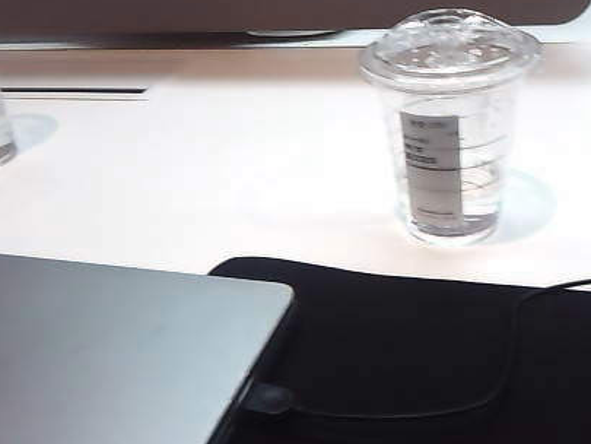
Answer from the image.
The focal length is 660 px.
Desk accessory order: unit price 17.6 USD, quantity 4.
<question>In terms of depth, which comes first from the camera: the point at (183, 127) or the black mat located at (420, 343)?</question>
<answer>black mat located at (420, 343)</answer>
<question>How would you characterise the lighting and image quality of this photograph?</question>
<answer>The desk is brightly lit and nearly overexposed, and the image is somewhat soft in detail.</answer>
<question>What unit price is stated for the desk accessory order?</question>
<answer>17.6 USD</answer>
<question>Next, the distance between the black mat located at (420, 343) and the labelled cup located at (450, 123). Give it in m. Roughly is fine. Leave out the unit.</question>
<answer>0.11</answer>
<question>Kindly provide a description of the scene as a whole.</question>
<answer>A transparent lidded cup bearing a printed label stands on a pale desk surface, and part of another object is visible at the left edge. In the foreground, a flat grey device resembling a closed laptop rests partly over a black mat, with a dark cable plugged into its side. A dark panel runs along the top of the view.</answer>
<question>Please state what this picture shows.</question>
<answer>The picture shows a clear plastic cup with a lid and a printed label on a pale desk, behind a black mat and a grey, laptop-like device.</answer>
